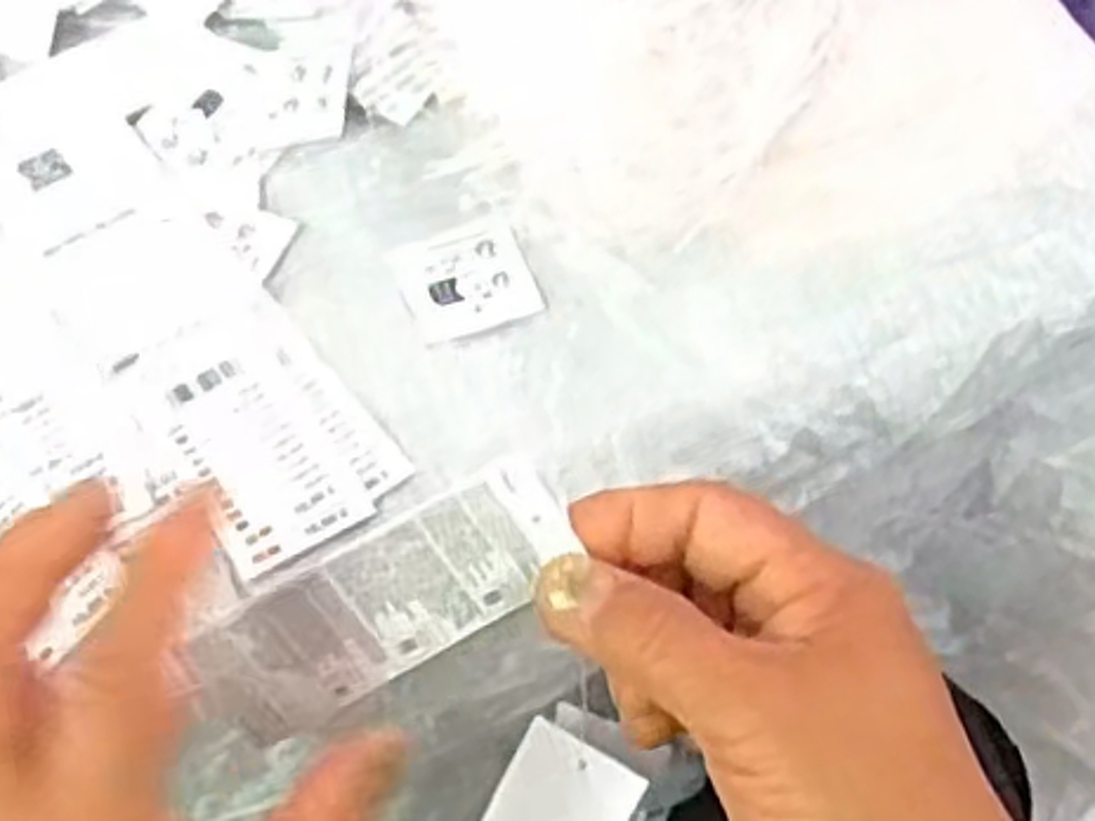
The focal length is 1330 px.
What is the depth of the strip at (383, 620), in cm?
31.5
